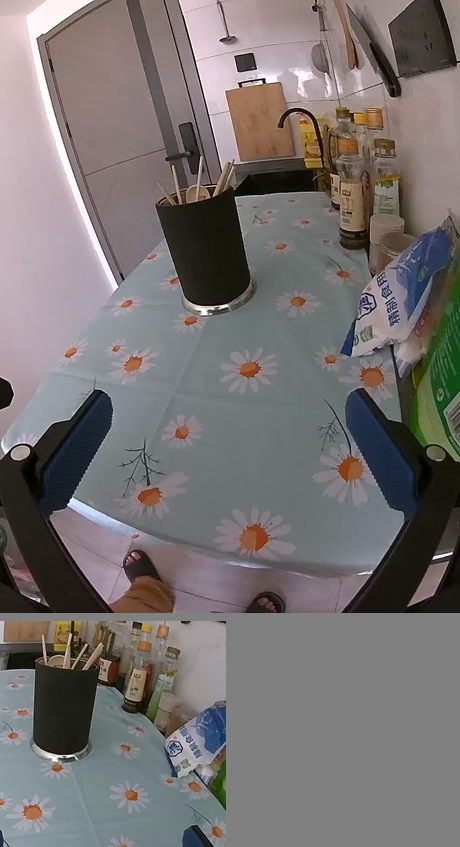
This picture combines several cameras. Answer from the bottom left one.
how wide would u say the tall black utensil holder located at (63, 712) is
~10 cm
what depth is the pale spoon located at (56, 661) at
~37 cm
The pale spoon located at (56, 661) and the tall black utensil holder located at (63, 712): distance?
~11 cm
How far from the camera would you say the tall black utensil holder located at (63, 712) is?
~34 cm
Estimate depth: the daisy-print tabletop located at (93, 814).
~31 cm
